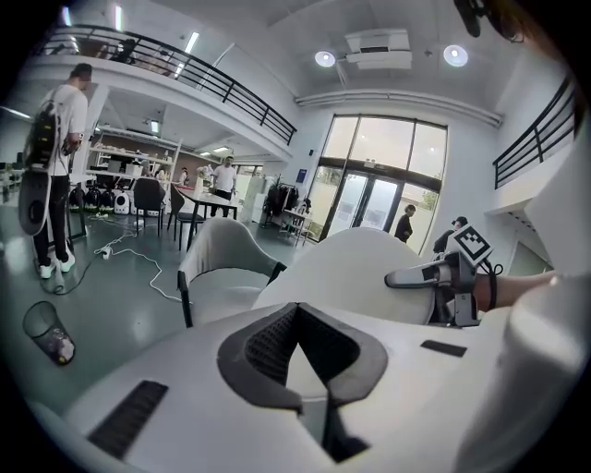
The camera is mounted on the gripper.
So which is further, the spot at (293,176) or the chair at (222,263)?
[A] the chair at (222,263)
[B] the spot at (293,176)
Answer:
[B] the spot at (293,176)
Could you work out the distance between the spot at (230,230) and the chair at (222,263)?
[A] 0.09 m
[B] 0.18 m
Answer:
[B] 0.18 m
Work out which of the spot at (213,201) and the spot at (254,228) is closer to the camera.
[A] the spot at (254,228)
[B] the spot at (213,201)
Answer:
[B] the spot at (213,201)
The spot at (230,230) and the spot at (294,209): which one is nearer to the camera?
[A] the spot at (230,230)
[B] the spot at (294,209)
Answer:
[A] the spot at (230,230)
